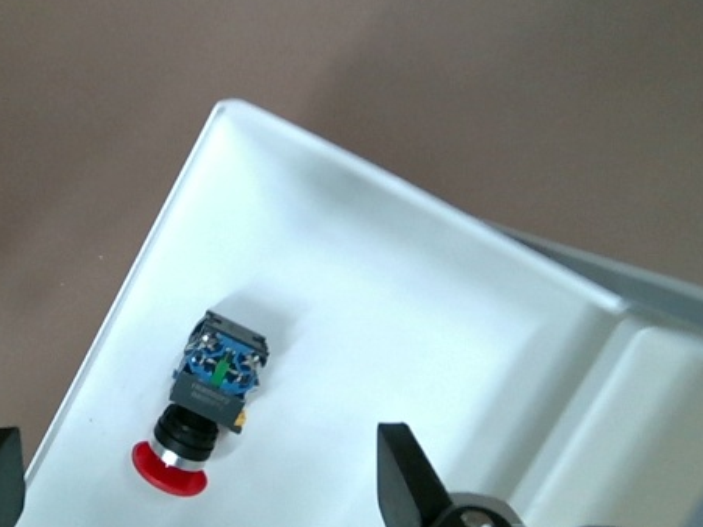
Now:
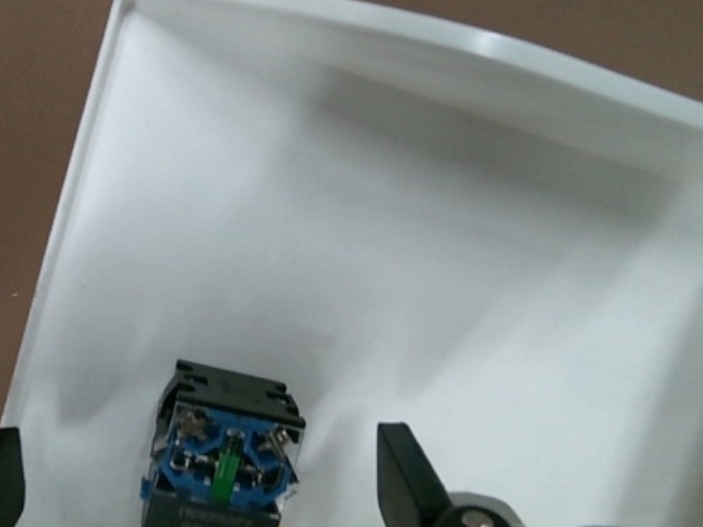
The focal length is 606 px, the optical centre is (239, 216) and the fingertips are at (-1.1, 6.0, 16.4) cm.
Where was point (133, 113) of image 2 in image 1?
[213, 171]
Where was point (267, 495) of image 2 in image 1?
[240, 388]
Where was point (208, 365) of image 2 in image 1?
[223, 316]
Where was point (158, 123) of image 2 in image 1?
[225, 179]
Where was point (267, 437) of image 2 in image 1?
[247, 357]
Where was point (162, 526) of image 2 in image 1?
[181, 391]
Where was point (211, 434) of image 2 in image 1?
[217, 348]
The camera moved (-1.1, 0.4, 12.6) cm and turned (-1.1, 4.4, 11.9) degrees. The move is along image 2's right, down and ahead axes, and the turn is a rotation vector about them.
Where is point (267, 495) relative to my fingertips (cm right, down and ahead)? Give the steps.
In image 1: (240, 388)
Lens distortion: small
Corrected for the turn = (240, 388) rotated by (1.1, -4.4, -11.9) degrees = (228, 377)
Shift in y = 377 − 495 = -118 px
Pixels from centre = 377 − 216 = 161 px
Depth = (focal length × move down − pixels from centre × move ahead) / shift = (606 × 0.4 − 161 × 12.6) / (-118) = (242.4 − 2028.6) / (-118) = -1786.2 / (-118) = 15.1 cm
Right of the camera = (x − centre x) × depth / focal length = (267 − 239) × 15.1 / 606 = 0.7 cm
Down from the camera = (y − centre y) × depth / focal length = (495 − 216) × 15.1 / 606 = 7.0 cm
Offset = (right, down, depth) − fingertips = (0.7, 7.0, 15.1) − (-1.1, 6.0, 16.4) = (1.8, 1.0, -1.3) cm
Is that point where the fingertips would close? yes
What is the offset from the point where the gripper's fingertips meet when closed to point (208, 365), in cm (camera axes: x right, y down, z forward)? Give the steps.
In image 1: (223, 316)
Lens distortion: small
Corrected for the turn = (223, 316) rotated by (1.1, -4.4, -11.9) degrees = (197, 310)
Shift in y = 310 − 365 = -55 px
Pixels from centre = 310 − 216 = 94 px
Depth = (focal length × move down − pixels from centre × move ahead) / shift = (606 × 0.4 − 94 × 12.6) / (-55) = (242.4 − 1184.4) / (-55) = -942 / (-55) = 17.1 cm
Right of the camera = (x − centre x) × depth / focal length = (208 − 239) × 17.1 / 606 = -0.9 cm
Down from the camera = (y − centre y) × depth / focal length = (365 − 216) × 17.1 / 606 = 4.2 cm
Offset = (right, down, depth) − fingertips = (-0.9, 4.2, 17.1) − (-1.1, 6.0, 16.4) = (0.2, -1.8, 0.7) cm
Is that point where the fingertips would close? maybe
